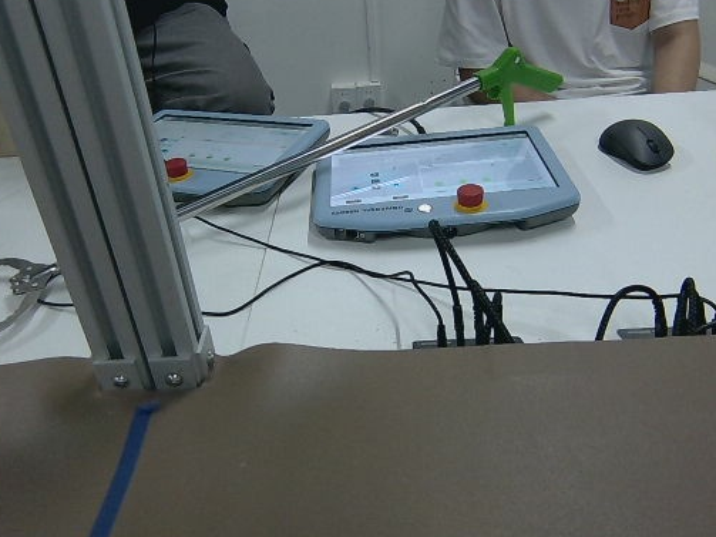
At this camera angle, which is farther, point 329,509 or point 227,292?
point 227,292

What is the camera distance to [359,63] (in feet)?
7.622

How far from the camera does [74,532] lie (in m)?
0.334

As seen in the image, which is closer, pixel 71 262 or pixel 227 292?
pixel 71 262

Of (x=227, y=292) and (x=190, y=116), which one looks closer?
(x=227, y=292)

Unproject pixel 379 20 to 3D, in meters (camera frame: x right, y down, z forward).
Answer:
(0.074, -0.853, 2.236)

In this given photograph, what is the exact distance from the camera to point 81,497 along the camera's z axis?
351mm

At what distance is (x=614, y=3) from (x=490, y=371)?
1.145 meters

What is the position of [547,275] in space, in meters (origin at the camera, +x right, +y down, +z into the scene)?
(0.193, 0.007, 0.666)

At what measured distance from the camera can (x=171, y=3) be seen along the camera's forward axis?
1271 millimetres

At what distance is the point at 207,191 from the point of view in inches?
31.83

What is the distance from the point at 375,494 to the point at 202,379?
13.5cm

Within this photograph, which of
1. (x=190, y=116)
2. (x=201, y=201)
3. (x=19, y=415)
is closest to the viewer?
(x=19, y=415)

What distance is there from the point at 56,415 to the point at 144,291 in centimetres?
10.2

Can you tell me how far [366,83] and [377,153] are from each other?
1.571m

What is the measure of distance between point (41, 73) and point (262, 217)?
0.504m

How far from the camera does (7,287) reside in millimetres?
718

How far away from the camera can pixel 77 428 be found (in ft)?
1.282

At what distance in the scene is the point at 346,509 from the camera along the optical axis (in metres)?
0.334

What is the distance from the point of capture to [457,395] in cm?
39.2

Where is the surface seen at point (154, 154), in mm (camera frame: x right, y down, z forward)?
(-106, -59, 342)

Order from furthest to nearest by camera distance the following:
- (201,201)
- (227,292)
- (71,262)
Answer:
(201,201), (227,292), (71,262)

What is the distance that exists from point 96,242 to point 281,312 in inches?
12.11
